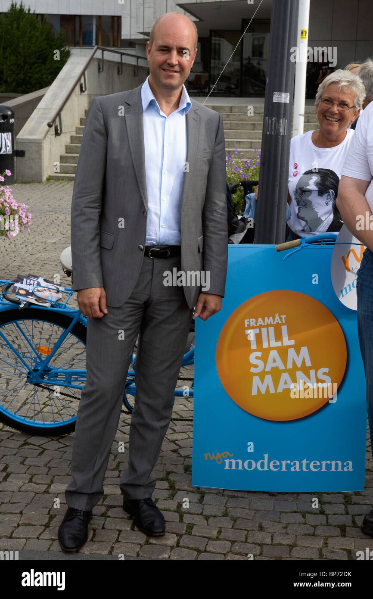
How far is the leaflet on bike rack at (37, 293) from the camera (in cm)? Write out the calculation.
Edges: (14, 283), (61, 297)
Real size ≈ 28.7 cm
Size in pixels = √((61 - 14)² + (297 - 283)²) = 49 px
Focal length ≈ 660 px
Depth = focal length × real size / size in pixels = 660 × 28.7 / 49 = 386.6 cm
